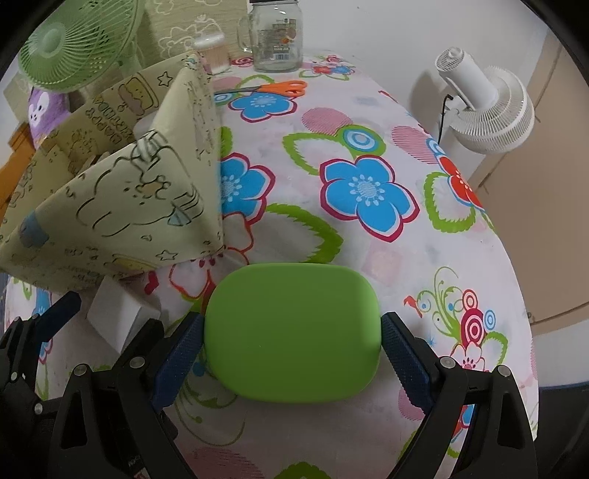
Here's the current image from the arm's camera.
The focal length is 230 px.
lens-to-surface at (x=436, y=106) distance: 0.518 metres
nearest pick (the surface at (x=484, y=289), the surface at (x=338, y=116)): the surface at (x=484, y=289)
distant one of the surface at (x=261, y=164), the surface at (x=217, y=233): the surface at (x=261, y=164)
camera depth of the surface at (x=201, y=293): 0.139 metres
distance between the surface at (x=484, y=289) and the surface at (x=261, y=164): 0.214 metres
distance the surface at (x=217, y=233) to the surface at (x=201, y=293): 0.043 metres
